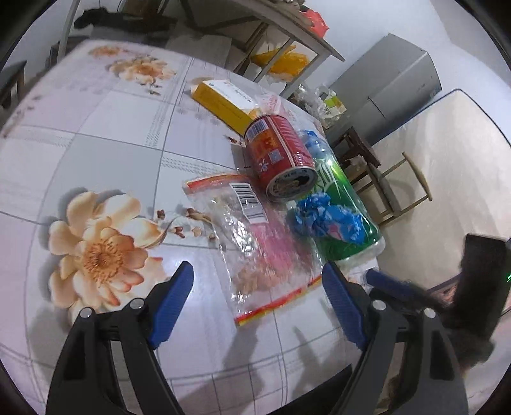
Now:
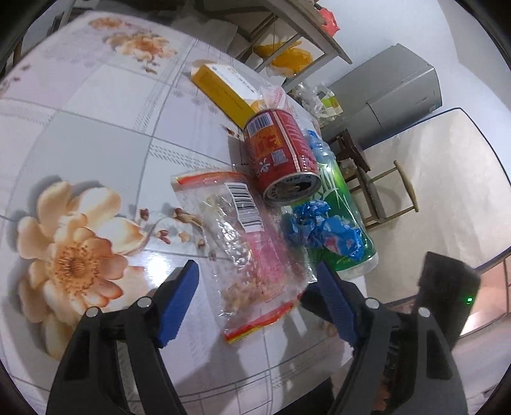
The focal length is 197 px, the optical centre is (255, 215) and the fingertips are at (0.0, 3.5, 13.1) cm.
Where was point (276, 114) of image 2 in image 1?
[270, 118]
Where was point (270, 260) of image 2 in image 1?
[276, 248]
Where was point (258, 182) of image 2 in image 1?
[260, 181]
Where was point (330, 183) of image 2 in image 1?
[329, 176]
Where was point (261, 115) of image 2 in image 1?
[257, 121]
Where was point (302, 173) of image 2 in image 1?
[297, 167]
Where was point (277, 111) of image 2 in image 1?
[271, 116]
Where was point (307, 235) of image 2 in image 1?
[311, 225]
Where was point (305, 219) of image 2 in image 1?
[308, 211]
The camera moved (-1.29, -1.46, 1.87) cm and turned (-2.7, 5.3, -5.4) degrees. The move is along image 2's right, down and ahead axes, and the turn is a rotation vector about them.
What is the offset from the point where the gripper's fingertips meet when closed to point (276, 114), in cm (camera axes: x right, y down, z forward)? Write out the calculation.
Match in image 1: (270, 118)
Lens distortion: large, but it mostly cancels out here
Corrected for the turn = (270, 118) rotated by (2.7, -5.3, 5.4) degrees = (262, 108)
Disparity in x = 262 - 276 = -14 px
Pixels from centre = 262 - 255 = 7 px
Depth = (focal length * move right - pixels from centre * move ahead) / disparity = (197 * (-1.29) - 7 * 1.87) / (-14) = (-254.13 - 13.09) / (-14) = -267.22 / (-14) = 19.1 cm
Right of the camera ≈ 2.2 cm
Down from the camera ≈ -10.9 cm
From the fingertips = (right, down, depth) - fingertips = (2.2, -10.9, 19.1) - (0.0, 3.5, 13.1) = (2.2, -14.4, 6.0) cm
Between the fingers? no
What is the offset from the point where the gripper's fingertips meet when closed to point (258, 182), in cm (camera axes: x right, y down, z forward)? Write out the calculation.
Match in image 1: (260, 181)
Lens distortion: small
Corrected for the turn = (260, 181) rotated by (2.7, -5.3, 5.4) degrees = (245, 171)
Disparity in x = 245 - 258 = -13 px
Pixels from centre = 245 - 255 = -10 px
Depth = (focal length * move right - pixels from centre * move ahead) / disparity = (197 * (-1.29) - (-10) * 1.87) / (-13) = (-254.13 - (-18.7)) / (-13) = -235.43 / (-13) = 18.1 cm
Right of the camera = (x - centre x) * depth / focal length = (258 - 255) * 18.1 / 197 = 0.3 cm
Down from the camera = (y - centre y) * depth / focal length = (182 - 215) * 18.1 / 197 = -3.0 cm
From the fingertips = (right, down, depth) - fingertips = (0.3, -3.0, 18.1) - (0.0, 3.5, 13.1) = (0.3, -6.5, 5.0) cm
Between the fingers? no
